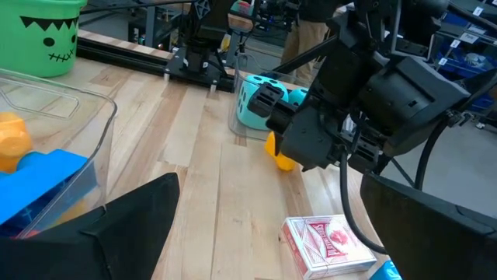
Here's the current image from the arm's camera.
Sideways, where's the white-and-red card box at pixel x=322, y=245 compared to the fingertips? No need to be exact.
7cm right
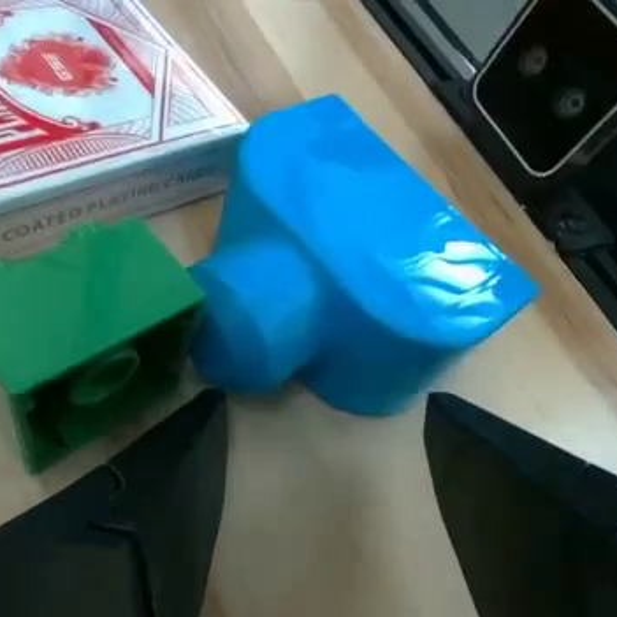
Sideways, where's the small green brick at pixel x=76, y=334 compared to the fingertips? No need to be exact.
4cm left
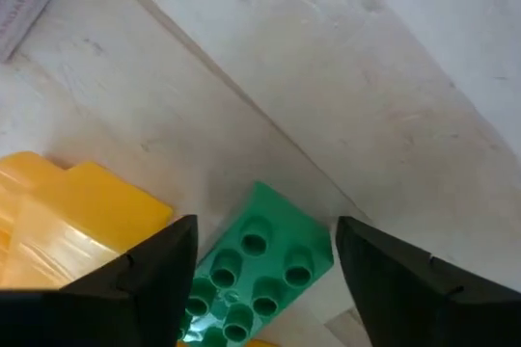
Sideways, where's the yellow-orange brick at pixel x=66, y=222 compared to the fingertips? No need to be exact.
6cm left
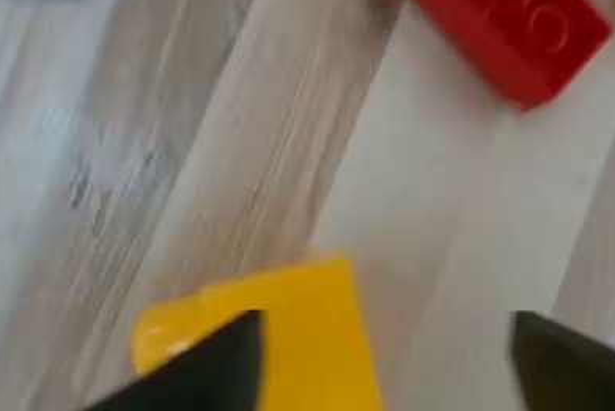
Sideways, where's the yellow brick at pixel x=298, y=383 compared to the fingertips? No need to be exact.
2cm left
